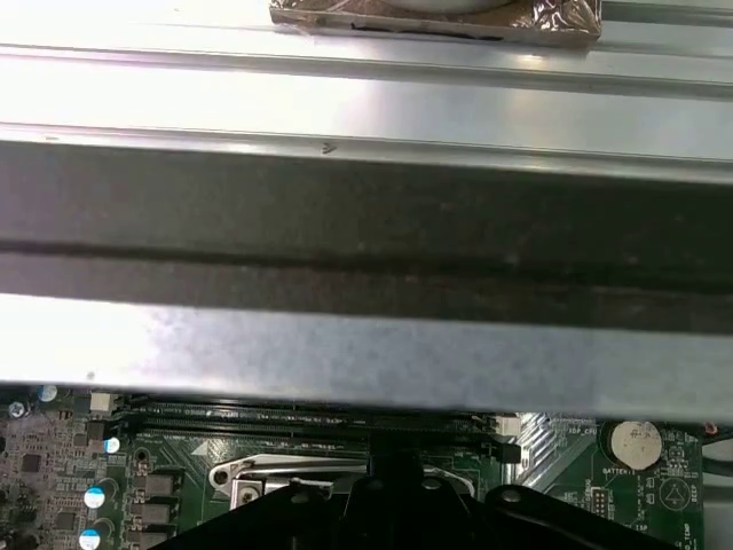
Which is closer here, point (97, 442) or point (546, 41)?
point (97, 442)

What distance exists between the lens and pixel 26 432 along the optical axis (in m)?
0.18

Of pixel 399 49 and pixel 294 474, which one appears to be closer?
pixel 294 474

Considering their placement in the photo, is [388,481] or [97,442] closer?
[388,481]

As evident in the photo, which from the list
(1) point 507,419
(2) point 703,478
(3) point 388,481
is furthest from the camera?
(2) point 703,478

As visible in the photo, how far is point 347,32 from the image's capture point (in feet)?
0.64

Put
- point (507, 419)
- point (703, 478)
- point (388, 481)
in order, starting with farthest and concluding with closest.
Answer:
point (703, 478)
point (507, 419)
point (388, 481)

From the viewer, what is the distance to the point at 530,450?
178 mm

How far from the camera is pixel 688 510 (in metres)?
0.18

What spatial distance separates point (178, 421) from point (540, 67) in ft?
0.69

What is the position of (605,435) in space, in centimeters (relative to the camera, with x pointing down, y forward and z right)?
(6.1, 17.7, 9.5)

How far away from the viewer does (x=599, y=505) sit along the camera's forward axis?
0.18m

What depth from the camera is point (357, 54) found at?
19.4 centimetres

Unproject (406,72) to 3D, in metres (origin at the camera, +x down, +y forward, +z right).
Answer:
(-0.089, 0.194, 0.018)

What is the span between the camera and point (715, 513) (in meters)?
0.19

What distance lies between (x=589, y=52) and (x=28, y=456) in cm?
28.7

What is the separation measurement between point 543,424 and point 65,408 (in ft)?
0.62

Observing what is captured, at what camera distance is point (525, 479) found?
0.579 feet

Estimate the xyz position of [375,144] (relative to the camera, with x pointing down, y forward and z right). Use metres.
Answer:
(-0.056, 0.189, 0.005)

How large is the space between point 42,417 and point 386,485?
14.7cm

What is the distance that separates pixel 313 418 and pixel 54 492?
10.4 cm

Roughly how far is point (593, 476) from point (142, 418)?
178mm

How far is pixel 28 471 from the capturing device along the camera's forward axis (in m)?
0.17
